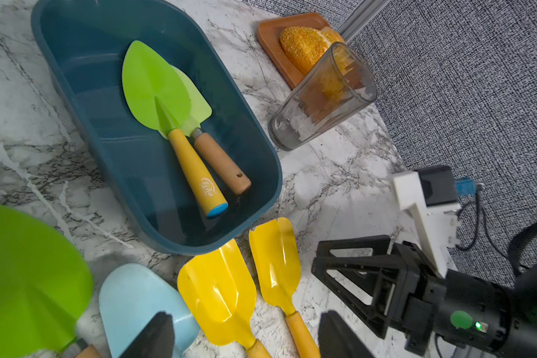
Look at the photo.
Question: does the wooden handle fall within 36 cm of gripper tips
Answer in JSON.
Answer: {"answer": true}

